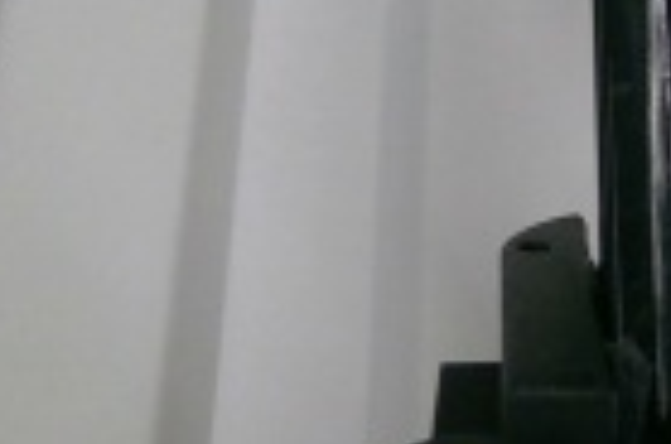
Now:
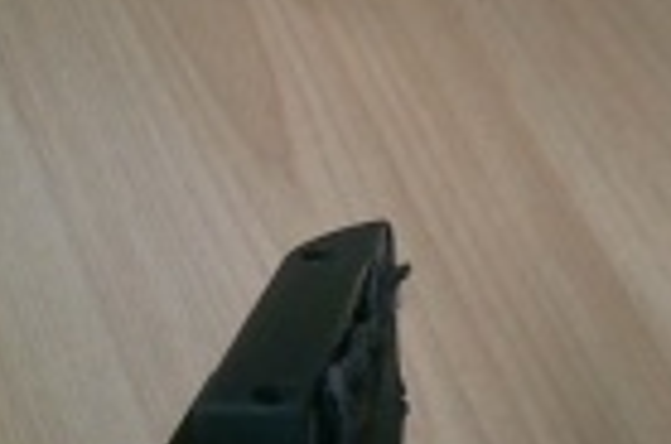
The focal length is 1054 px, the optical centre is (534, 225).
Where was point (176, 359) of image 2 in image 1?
out of view
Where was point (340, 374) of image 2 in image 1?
on the gripper
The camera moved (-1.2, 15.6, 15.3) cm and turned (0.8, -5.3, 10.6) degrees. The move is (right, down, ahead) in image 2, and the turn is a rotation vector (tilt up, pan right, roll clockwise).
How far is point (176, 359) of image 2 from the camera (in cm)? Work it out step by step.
Match in image 1: out of view, so can't triangulate
Estimated depth ~ 16.9 cm
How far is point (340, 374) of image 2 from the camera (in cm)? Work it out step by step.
Match in image 1: it moves with the camera, so can't triangulate
Estimated depth ~ 7.8 cm
